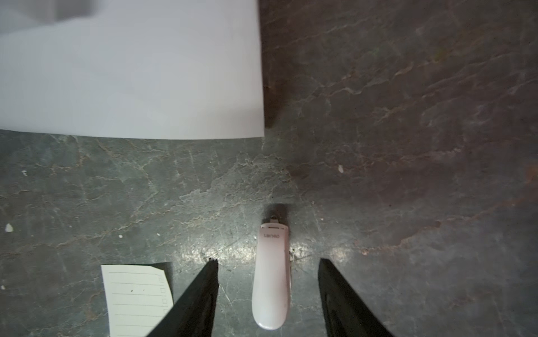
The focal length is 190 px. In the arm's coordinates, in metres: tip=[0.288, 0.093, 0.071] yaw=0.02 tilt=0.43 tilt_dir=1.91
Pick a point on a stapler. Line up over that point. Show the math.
Stapler: at (272, 277)
Where the gripper would land: (274, 238)
Error right in the image ~ 0.000 m
Error up in the image ~ -0.022 m
Image right, in the arm's axes = (cos(yaw), sin(yaw)) = (cos(0.02), sin(0.02)) = (1.000, 0.020)
Image up, in the arm's axes = (-sin(yaw), cos(yaw)) = (-0.020, 1.000)
Move = error right * image right + error up * image up = 0.000 * (1.000, 0.020) + (-0.022) * (-0.020, 1.000) = (0.000, -0.022) m
New position = tip + move = (0.288, 0.093) + (0.000, -0.022) = (0.288, 0.071) m
Length of the move = sqrt(0.000**2 + (-0.022)**2) = 0.022 m
Lined up before the move (within 0.02 m)? 0.022 >= 0.02, so no
